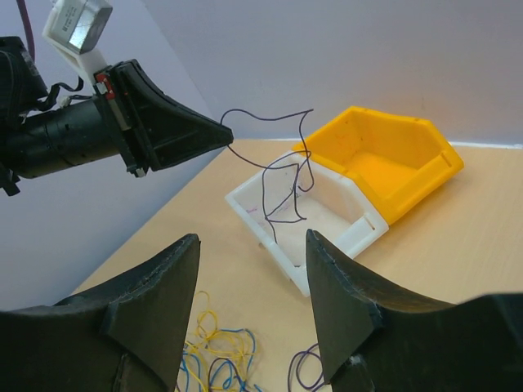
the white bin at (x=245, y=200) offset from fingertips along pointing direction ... 21 cm
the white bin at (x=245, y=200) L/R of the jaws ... Left
